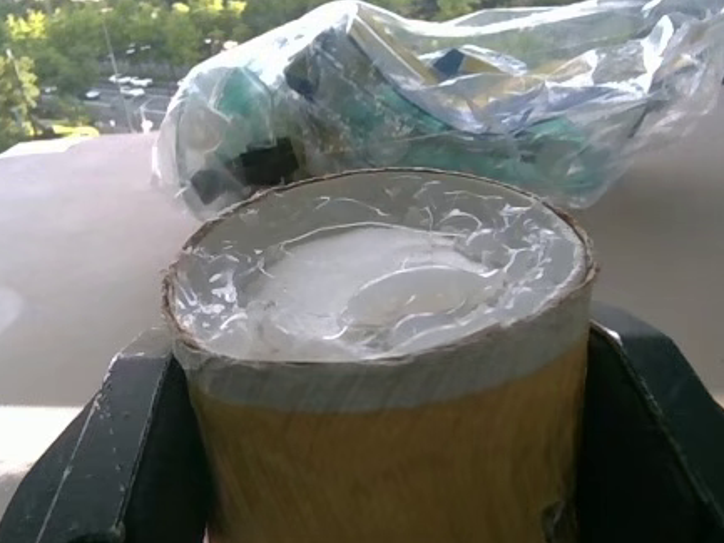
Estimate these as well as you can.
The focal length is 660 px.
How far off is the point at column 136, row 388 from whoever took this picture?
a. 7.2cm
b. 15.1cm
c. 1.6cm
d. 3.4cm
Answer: a
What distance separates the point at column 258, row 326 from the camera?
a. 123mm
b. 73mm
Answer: b
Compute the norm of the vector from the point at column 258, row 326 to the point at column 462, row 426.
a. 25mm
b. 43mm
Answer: a
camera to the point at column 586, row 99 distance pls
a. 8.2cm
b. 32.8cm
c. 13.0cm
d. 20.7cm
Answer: b
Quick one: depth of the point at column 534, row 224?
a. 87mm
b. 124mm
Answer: a
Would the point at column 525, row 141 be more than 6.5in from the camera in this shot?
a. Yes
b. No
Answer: a
